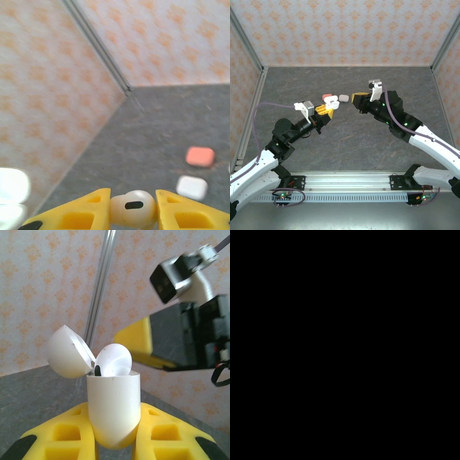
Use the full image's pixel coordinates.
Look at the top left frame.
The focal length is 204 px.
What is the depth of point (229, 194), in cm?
38.1
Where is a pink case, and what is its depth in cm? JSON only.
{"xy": [200, 156], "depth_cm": 44.7}
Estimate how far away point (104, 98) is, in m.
0.871
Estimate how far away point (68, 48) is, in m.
0.737
